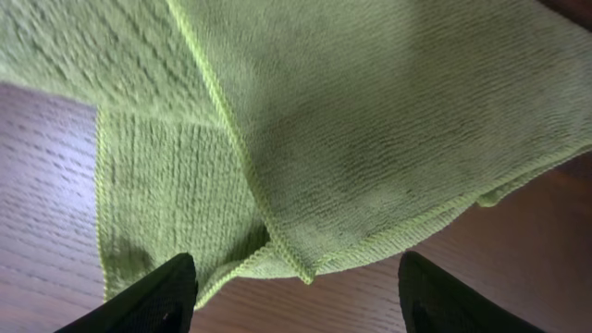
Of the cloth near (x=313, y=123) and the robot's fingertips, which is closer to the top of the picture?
The cloth near (x=313, y=123)

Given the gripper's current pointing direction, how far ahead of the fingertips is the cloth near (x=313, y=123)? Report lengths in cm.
~5.9 cm

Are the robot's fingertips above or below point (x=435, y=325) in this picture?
Above

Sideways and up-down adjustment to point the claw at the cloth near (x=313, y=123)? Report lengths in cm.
Right: 0.9 cm and up: 3.2 cm

